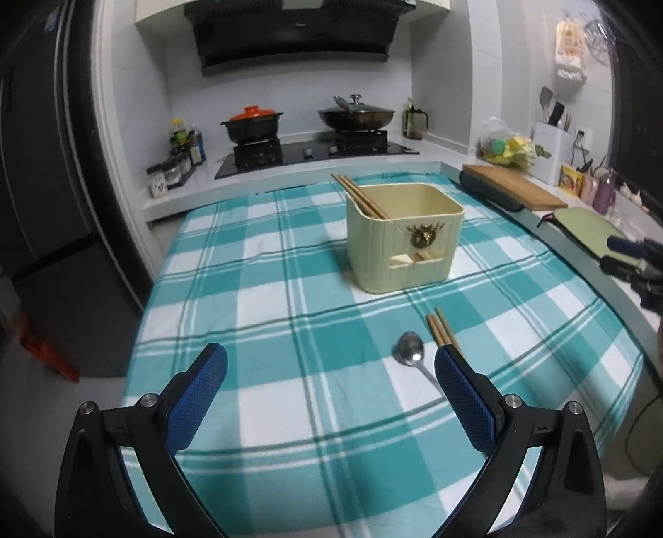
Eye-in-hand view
Question: What depth does the camera see point column 449, row 143 at?
Answer: It's roughly 38.5 inches from the lens.

Question: the depth at point column 289, row 386?
Answer: Roughly 10.6 inches.

Question: Distance of point column 449, row 101 from the lens?
Answer: Roughly 34.1 inches.

Question: How far into the scene is point column 506, row 364, counting from the camera?
Answer: I'd estimate 10.2 inches.

Question: How much distance separates the camera from point column 208, row 259?
Answer: It's 18.8 inches away.

Question: Measure the straight-line distance from point column 449, row 101 to point column 506, row 364.
Answer: Just about 44.4 inches.

